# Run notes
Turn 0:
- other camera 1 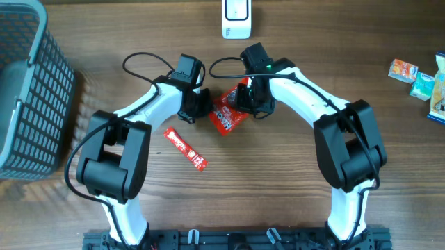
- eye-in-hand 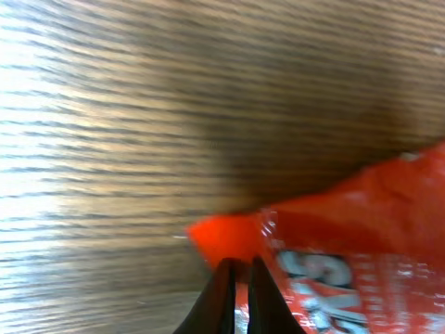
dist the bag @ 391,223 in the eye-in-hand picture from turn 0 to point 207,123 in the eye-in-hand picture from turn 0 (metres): 0.070
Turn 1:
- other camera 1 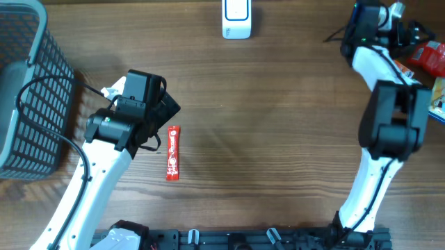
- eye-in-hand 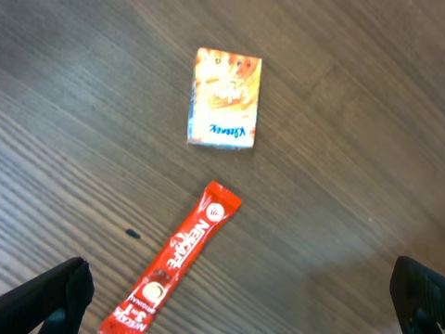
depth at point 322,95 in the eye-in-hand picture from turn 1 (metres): 0.285
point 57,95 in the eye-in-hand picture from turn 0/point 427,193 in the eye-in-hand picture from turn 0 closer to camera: point 57,95 in the eye-in-hand picture from turn 0
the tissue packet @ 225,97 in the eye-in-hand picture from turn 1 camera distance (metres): 0.240
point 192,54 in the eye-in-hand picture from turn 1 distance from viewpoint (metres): 0.260
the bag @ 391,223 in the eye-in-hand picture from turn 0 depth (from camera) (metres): 0.098
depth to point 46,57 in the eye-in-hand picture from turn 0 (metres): 0.066
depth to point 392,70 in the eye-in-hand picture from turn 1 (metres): 0.299
